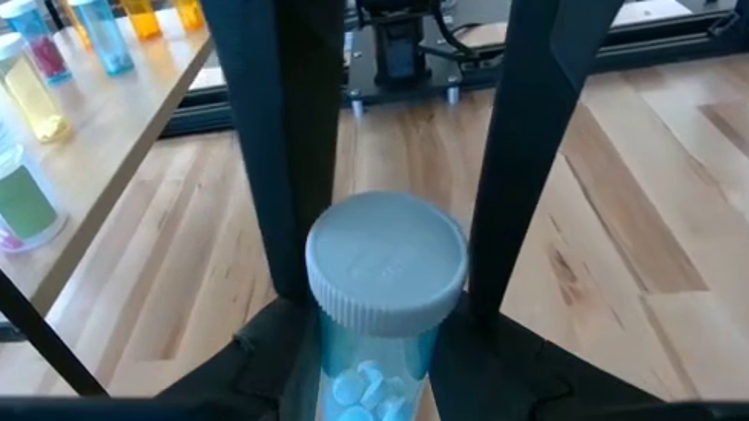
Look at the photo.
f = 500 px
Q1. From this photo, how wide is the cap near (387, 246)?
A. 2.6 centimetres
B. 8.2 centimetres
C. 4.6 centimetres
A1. A.

